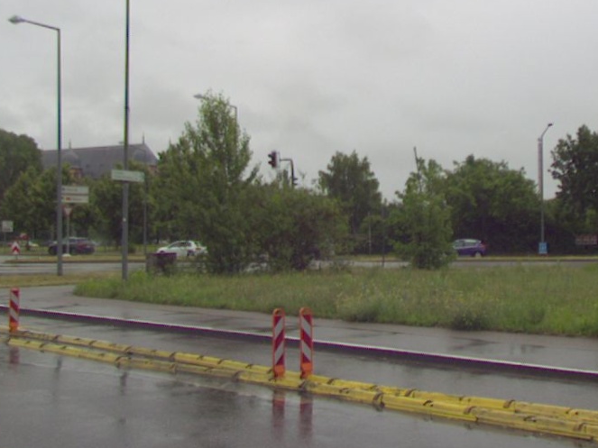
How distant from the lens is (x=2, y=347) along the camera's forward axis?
13.4 metres

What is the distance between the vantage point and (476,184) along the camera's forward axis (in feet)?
228

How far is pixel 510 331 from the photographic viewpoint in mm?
13337

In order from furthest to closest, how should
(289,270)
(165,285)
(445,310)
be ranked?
1. (289,270)
2. (165,285)
3. (445,310)

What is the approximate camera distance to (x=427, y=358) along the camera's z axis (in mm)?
11341

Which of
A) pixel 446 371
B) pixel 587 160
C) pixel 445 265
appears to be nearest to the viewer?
pixel 446 371

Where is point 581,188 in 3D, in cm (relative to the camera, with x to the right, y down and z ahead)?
(2200, -268, 6956)

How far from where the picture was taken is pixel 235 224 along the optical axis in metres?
29.2

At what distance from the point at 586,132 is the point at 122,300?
55333 millimetres

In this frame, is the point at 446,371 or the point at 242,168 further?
the point at 242,168

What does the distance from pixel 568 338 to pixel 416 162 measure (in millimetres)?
63231

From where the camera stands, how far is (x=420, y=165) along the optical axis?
74780 millimetres

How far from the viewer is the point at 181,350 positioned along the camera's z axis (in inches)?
518

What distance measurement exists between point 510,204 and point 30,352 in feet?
203

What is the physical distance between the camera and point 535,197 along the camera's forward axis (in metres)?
75.5

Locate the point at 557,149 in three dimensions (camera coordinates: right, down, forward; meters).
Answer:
(20.57, -5.80, 70.80)

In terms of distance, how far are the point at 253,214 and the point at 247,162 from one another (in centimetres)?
185

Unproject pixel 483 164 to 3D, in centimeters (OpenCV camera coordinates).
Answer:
(1567, -491, 7602)

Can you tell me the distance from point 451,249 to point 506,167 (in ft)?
133

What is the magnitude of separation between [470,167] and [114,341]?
57719 mm

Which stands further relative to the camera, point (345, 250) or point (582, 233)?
point (582, 233)

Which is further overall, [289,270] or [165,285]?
[289,270]

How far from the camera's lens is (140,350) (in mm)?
13142
